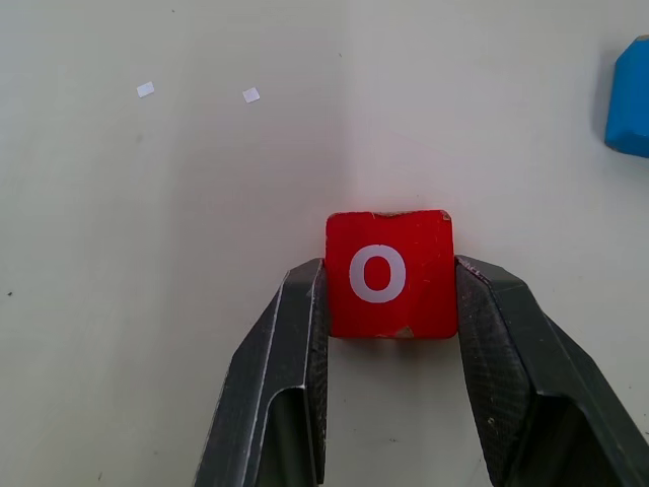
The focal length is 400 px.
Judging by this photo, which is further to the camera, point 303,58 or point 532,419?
point 303,58

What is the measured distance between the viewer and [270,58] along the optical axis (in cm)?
12.0

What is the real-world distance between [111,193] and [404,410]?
0.100 metres

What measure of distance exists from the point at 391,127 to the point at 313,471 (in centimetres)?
8.7

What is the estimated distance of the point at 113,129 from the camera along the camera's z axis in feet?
0.394

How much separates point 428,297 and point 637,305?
0.167 ft

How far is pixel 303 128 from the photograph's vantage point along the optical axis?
0.115 m

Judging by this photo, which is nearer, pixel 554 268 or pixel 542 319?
pixel 542 319

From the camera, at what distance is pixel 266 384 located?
0.204 ft

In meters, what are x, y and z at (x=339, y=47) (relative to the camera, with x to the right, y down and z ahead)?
(0.006, -0.059, 0.119)

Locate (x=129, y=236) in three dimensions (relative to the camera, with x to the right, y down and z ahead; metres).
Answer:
(-0.055, -0.002, 0.114)

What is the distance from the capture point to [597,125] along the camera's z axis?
0.108 m

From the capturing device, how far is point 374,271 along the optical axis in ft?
0.328

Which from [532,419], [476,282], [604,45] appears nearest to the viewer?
[532,419]

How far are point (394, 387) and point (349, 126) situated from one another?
71 millimetres

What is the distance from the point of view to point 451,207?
10.3 cm

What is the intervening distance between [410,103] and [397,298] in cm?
5.6

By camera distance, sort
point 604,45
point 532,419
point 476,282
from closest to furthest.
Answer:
1. point 532,419
2. point 476,282
3. point 604,45

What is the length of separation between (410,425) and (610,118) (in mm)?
97

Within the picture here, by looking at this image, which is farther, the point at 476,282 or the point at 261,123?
the point at 261,123

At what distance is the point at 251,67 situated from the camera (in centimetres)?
12.0

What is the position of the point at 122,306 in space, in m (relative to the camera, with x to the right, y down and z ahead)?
(-0.055, 0.018, 0.110)

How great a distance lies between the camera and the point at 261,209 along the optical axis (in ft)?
0.364
